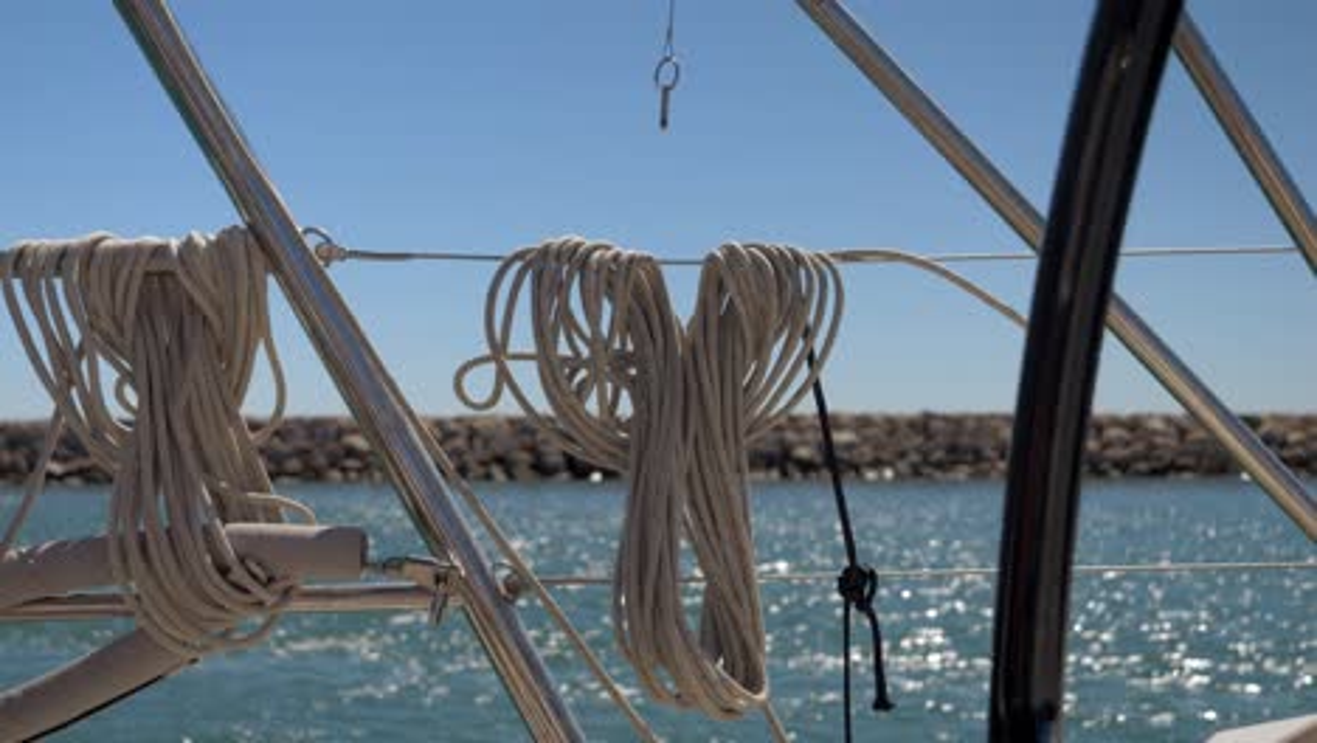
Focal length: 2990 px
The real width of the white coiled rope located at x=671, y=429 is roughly 26 centimeters.
